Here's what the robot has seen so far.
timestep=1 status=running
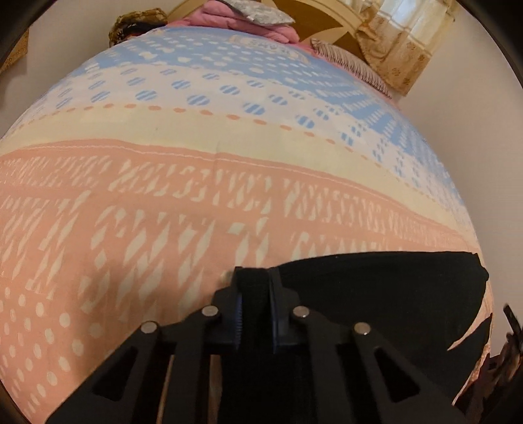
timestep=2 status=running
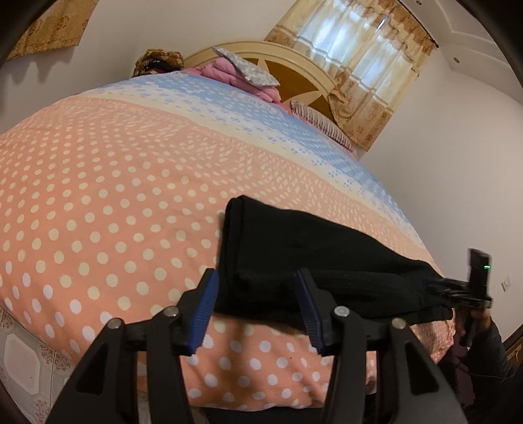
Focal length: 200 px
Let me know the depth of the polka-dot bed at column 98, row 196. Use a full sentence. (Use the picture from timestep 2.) In camera coordinates, the polka-dot bed at column 98, row 196 has a depth of 14.2 centimetres.
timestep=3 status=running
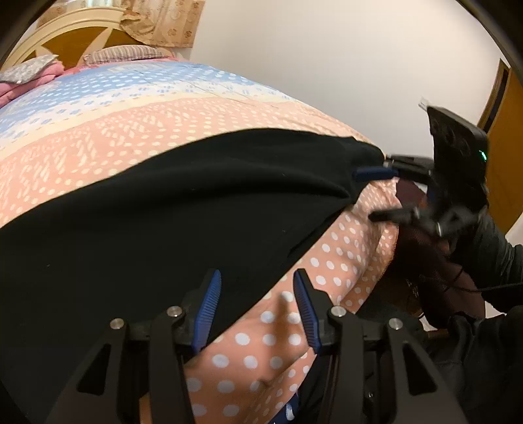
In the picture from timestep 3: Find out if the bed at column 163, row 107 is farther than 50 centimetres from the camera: No.
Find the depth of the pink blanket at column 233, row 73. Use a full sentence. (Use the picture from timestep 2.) The estimated depth of the pink blanket at column 233, row 73 from the camera is 103.9 centimetres.
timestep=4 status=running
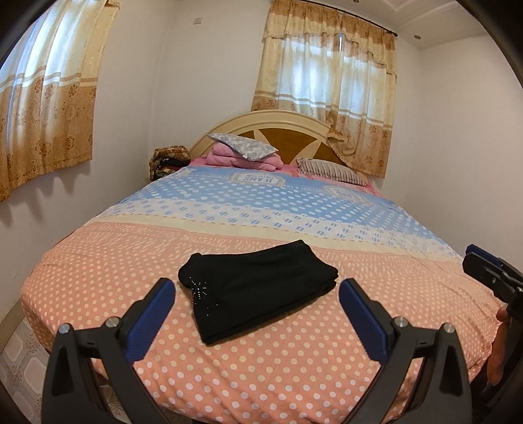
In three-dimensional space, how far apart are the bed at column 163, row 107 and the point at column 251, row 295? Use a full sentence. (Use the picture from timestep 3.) distance from the bed at column 163, row 107 to the point at column 251, row 295 is roughly 34.4 centimetres
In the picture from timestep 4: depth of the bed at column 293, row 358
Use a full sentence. The bed at column 293, row 358 appears at a camera distance of 24.4 centimetres.
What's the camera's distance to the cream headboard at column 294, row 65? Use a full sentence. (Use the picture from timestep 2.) The picture puts the cream headboard at column 294, row 65 at a depth of 135.0 centimetres.
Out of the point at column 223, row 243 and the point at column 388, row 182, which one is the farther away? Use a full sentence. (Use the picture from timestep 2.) Depth comparison of the point at column 223, row 243 and the point at column 388, row 182: the farther is the point at column 388, row 182.
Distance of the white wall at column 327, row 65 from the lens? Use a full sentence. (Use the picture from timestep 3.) The camera's distance to the white wall at column 327, row 65 comes out to 104.6 centimetres.
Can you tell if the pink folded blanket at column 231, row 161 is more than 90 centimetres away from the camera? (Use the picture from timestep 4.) Yes.
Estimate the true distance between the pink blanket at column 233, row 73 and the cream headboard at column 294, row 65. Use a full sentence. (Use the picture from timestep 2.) The distance separating the pink blanket at column 233, row 73 and the cream headboard at column 294, row 65 is roughly 72.4 centimetres.
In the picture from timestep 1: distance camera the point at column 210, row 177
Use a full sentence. In camera coordinates, the point at column 210, row 177 has a depth of 16.1 centimetres.
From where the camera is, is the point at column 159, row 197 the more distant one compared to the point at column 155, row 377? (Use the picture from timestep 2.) Yes.
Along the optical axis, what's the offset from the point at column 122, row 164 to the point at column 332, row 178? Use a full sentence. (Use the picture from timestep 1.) The camera's distance to the point at column 332, row 178 is greater than its distance to the point at column 122, row 164 by 7.3 centimetres.
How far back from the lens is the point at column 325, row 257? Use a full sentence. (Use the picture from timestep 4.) The depth of the point at column 325, row 257 is 50.4 centimetres.
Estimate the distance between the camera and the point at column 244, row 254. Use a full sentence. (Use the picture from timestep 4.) From where the picture was taken, the point at column 244, row 254 is about 40.1 centimetres away.
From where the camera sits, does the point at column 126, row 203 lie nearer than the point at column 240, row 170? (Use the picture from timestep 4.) Yes.
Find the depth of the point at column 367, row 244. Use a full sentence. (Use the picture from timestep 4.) The distance between the lens and the point at column 367, row 244 is 59.2 centimetres.
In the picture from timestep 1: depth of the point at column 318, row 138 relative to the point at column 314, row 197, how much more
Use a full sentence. The depth gap between the point at column 314, row 197 and the farther point at column 318, row 138 is 5.9 centimetres.
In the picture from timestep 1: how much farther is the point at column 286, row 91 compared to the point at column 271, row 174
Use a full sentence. The front-to-back separation from the point at column 271, row 174 back to the point at column 286, row 91 is 11.9 centimetres.
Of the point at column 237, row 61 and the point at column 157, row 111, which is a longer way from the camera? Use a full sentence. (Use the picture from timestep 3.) Between the point at column 237, row 61 and the point at column 157, row 111, the greater distance from the camera belongs to the point at column 237, row 61.
